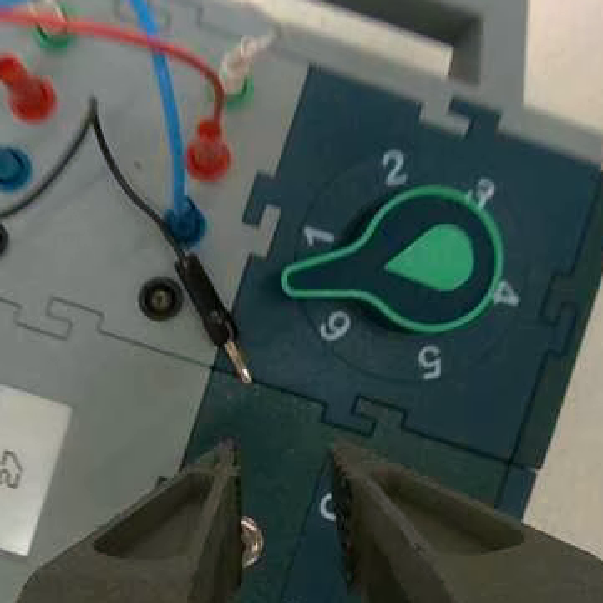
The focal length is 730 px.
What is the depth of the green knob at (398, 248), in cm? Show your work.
Real size ≈ 3.7 cm
Edges: (381, 312), (416, 187)
Apparent size = √((416 - 381)² + (312 - 187)²) = 130 px
Distance from the camera = focal length × real size / apparent size = 730 × 3.7 / 130 = 20.8 cm
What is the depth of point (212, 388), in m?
0.23
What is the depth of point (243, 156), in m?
0.23
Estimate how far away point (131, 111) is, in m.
0.22
